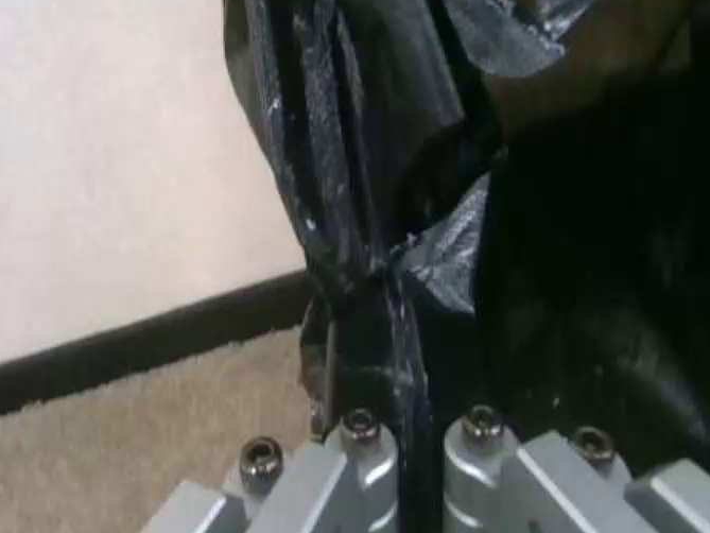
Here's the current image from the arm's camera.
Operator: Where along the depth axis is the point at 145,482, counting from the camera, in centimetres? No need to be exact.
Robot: Its depth is about 51cm.
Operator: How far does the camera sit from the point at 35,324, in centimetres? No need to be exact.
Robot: I'd say 55cm.
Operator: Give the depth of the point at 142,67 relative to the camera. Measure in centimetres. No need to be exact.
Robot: Maybe 43cm.
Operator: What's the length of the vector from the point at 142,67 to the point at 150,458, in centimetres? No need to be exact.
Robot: Straight line: 28cm.
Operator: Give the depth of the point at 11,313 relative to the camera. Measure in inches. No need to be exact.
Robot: Somewhere near 21in.
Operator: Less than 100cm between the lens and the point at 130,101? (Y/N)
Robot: Y.
